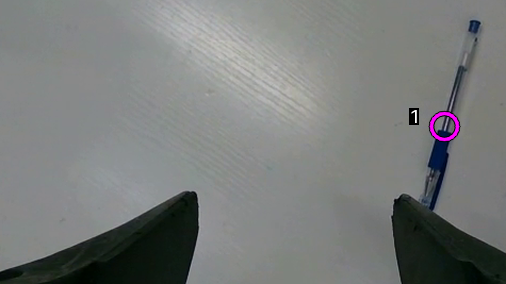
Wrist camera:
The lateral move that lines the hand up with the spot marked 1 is 10.6 centimetres right.
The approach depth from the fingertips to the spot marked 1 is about 13.4 centimetres.
